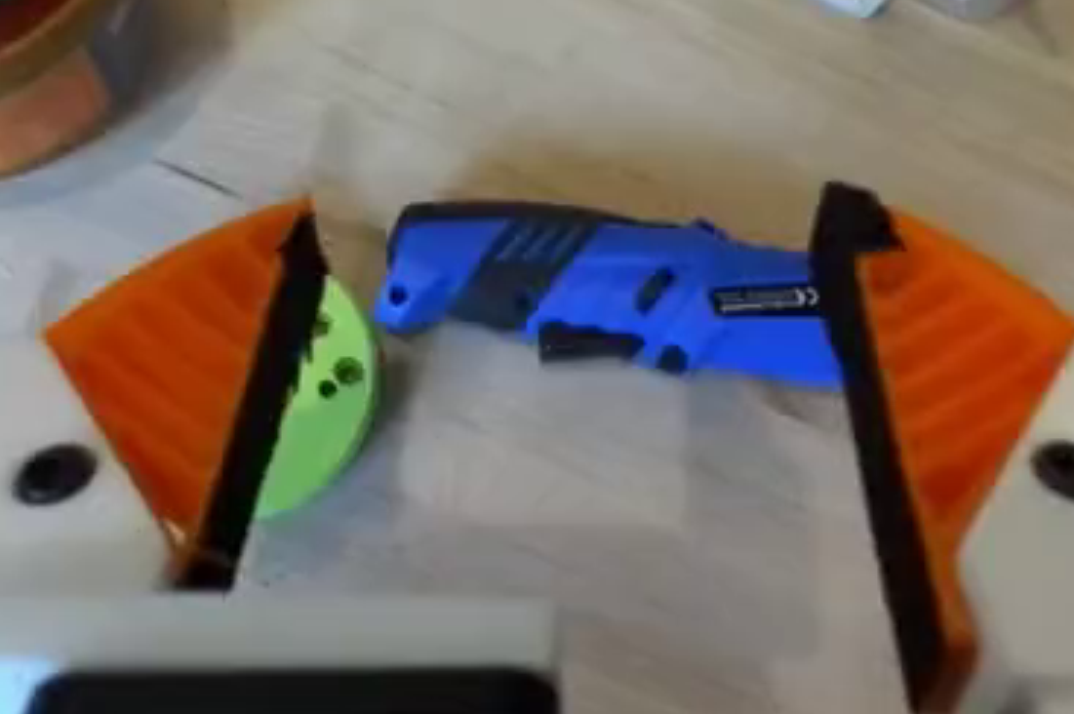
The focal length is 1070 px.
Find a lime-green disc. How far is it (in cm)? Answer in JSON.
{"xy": [335, 393], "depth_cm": 35.0}
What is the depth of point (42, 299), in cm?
36.1
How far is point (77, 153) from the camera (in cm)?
38.2
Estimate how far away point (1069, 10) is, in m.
0.48
